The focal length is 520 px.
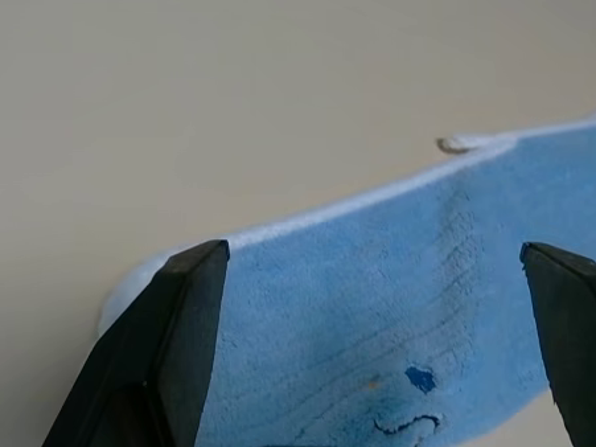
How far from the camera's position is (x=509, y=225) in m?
0.261

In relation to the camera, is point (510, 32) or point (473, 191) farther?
point (510, 32)

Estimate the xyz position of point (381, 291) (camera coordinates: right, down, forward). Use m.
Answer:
(0.035, 0.029, 0.216)

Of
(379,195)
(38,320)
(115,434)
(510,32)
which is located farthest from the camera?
(510,32)

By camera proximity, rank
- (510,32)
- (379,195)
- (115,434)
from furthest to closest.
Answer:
(510,32) > (379,195) > (115,434)

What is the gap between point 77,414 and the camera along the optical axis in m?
0.073

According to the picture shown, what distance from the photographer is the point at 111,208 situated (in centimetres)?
20.6

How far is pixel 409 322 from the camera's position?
0.213 meters

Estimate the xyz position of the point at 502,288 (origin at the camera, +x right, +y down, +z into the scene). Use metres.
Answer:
(0.096, 0.031, 0.237)

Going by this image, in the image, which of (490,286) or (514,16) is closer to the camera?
(490,286)

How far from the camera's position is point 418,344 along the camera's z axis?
0.208 metres

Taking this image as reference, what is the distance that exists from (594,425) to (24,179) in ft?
0.654

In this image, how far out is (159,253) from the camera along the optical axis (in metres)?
0.201

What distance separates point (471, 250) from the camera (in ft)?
0.799

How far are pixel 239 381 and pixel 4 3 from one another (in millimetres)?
206

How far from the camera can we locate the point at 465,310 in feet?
0.738

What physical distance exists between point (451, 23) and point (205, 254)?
322mm

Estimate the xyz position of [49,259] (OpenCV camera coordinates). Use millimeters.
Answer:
(-88, 13, 188)

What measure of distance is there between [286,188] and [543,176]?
157 millimetres

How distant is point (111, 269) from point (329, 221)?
0.091m

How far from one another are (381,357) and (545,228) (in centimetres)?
13.0

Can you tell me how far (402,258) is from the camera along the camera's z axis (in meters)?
0.229

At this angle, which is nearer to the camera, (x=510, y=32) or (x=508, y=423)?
(x=508, y=423)
